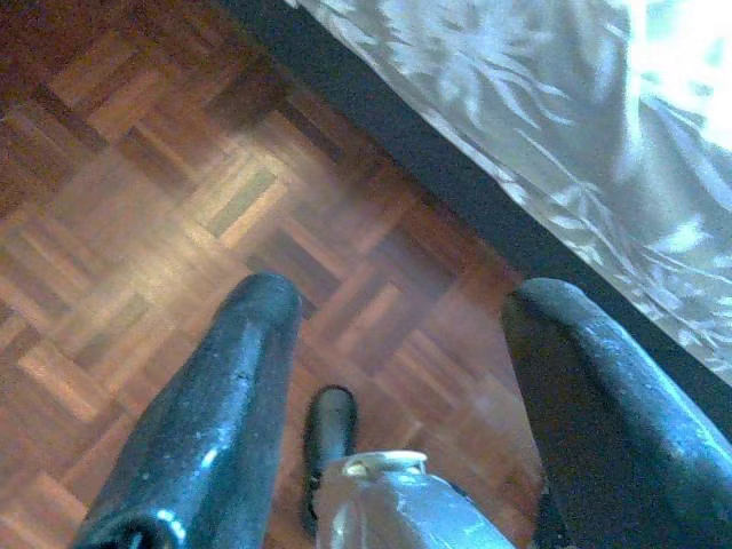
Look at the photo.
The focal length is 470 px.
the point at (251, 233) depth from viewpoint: 27 inches
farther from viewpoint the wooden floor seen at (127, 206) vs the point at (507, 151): the wooden floor seen at (127, 206)
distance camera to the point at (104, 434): 25 inches
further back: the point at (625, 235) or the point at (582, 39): the point at (625, 235)
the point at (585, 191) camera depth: 17 inches
